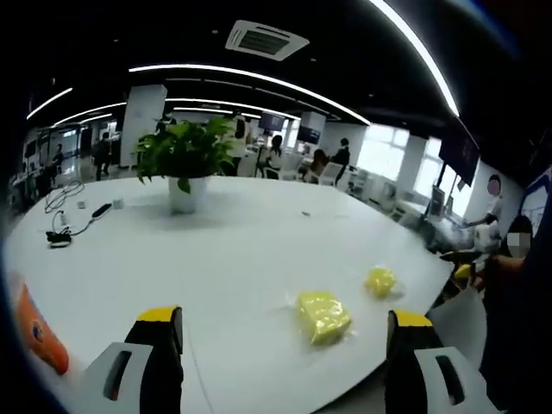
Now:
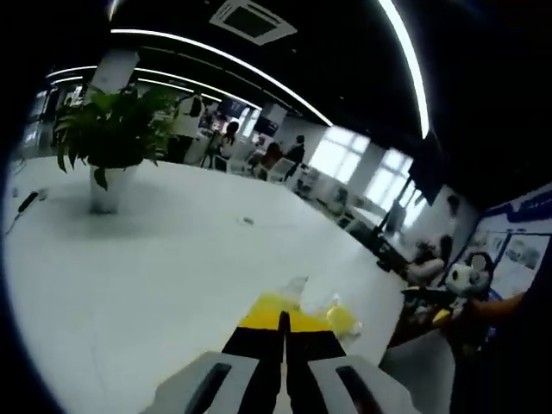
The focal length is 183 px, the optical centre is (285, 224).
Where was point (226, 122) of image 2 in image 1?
[269, 136]
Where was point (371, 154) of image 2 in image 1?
[413, 147]
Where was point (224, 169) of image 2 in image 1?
[277, 179]
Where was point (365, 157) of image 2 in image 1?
[408, 150]
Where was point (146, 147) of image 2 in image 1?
[216, 161]
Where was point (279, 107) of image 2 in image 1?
[317, 114]
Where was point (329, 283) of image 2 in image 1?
[377, 256]
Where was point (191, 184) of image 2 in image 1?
[252, 190]
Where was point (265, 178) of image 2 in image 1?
[316, 183]
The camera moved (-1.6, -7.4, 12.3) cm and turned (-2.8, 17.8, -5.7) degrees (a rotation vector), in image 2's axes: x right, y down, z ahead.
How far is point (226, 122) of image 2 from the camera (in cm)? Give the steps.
Same point in image 1: (269, 136)
Lens distortion: too large to triangulate
Estimated depth ≈ 288.9 cm
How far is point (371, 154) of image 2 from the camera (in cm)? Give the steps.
Same point in image 1: (413, 147)
Lens distortion: too large to triangulate
Estimated depth ≈ 427.8 cm
